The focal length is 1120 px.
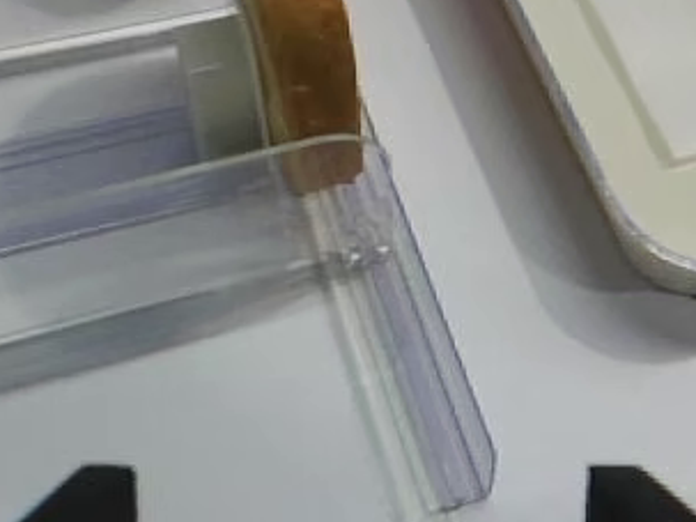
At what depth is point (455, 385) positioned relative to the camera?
29.9 centimetres

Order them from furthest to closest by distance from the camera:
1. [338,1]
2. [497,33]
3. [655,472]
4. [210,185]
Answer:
[497,33] → [210,185] → [655,472] → [338,1]

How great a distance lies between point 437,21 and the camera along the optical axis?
0.366 meters

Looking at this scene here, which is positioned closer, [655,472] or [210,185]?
[655,472]

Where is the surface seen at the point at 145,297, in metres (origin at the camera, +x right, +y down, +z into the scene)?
(-0.056, 0.010, 0.315)

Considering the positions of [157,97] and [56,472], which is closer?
[56,472]

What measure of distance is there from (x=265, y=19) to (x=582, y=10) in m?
0.147

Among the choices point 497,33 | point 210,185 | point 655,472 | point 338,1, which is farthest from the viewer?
point 497,33

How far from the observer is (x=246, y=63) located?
298mm

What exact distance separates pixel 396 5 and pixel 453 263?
0.099 metres

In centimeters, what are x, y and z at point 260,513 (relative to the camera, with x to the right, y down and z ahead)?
(-2.2, 6.4, 28.2)

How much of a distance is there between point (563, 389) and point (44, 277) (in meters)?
0.147

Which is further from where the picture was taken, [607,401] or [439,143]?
[439,143]

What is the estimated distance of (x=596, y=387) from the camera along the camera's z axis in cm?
29.9

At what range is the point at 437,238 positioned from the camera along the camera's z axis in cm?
32.4

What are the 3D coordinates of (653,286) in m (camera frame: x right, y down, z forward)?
(0.086, 0.007, 0.314)

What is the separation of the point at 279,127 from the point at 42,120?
0.330 ft

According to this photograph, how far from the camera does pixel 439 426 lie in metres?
0.293

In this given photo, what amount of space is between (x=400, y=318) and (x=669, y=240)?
0.264 feet

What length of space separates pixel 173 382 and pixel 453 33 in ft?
0.482

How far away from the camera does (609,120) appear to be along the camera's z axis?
34.2cm

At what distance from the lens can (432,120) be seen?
346 millimetres

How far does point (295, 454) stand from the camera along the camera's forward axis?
29.0cm
